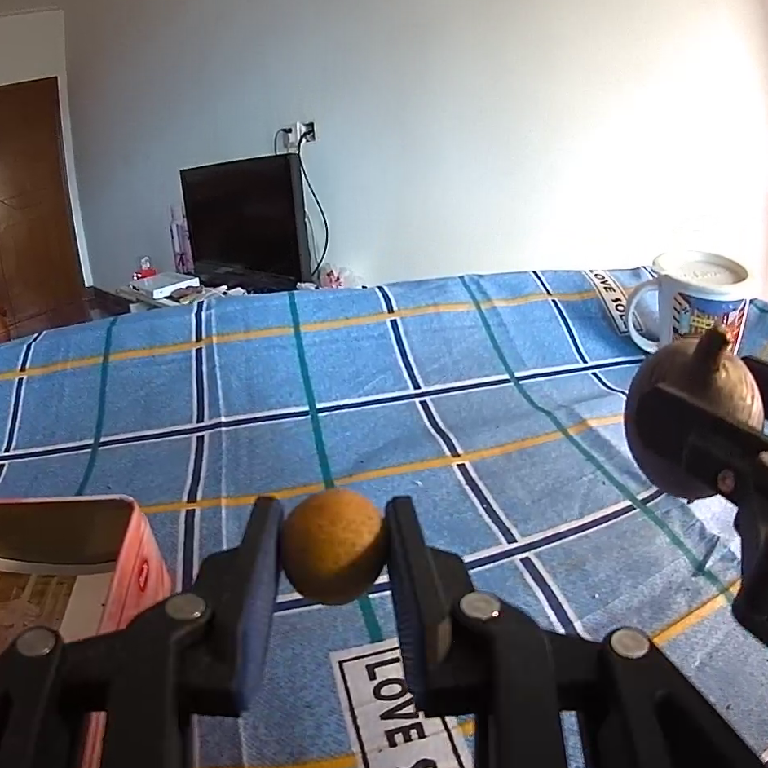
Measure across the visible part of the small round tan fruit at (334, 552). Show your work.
Actual size ≈ 2.7 cm
Opposite edges: (334, 487), (334, 605)
Apparent size = 605 − 487 = 118 px
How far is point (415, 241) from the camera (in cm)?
145.2
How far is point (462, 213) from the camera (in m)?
1.297
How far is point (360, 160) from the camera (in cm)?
147.7
